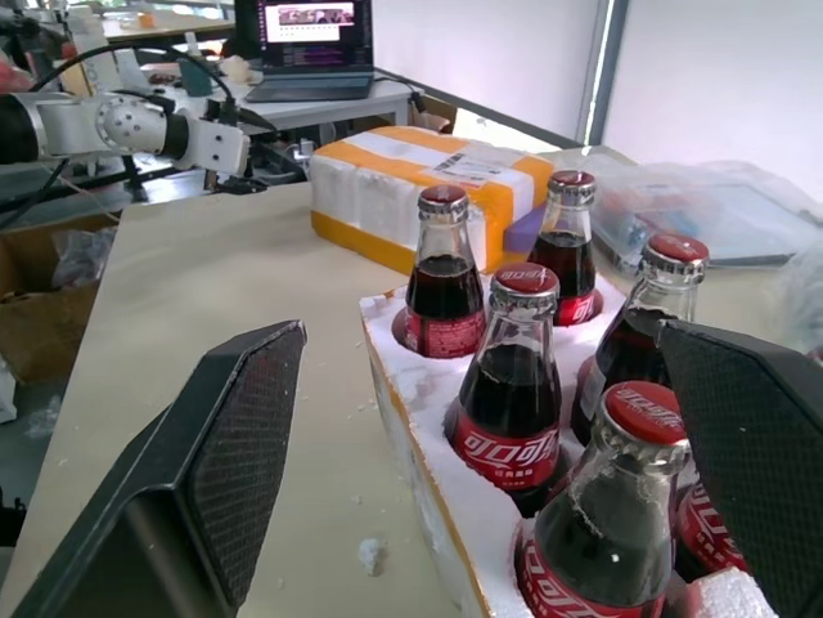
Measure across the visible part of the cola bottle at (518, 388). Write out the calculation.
Physical size ≈ 4.5 cm
Opposite edges: (460, 387), (559, 390)
Size in the image = √((559 - 460)² + (390 - 387)²) = 99 px
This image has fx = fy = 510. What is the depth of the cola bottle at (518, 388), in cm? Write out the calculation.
Depth = focal length × physical size / size in the image = 510 × 4.5 / 99 = 23.2 cm
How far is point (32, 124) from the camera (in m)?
0.405
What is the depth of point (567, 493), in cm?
17.5
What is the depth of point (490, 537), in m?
0.207
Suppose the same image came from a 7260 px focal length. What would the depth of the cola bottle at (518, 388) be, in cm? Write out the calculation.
Depth = focal length × physical size / size in the image = 7260 × 4.5 / 99 = 330.0 cm
